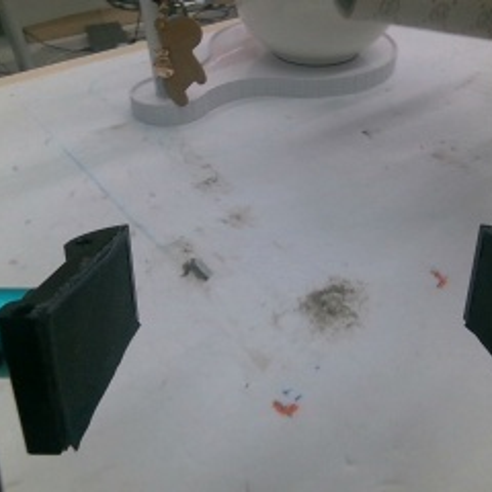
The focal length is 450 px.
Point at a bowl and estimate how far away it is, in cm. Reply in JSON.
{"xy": [310, 25], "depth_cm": 32.5}
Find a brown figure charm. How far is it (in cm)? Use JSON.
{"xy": [177, 52], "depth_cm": 29.1}
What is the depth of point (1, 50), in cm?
200.1
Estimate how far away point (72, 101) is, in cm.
35.3
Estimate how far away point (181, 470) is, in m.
0.148
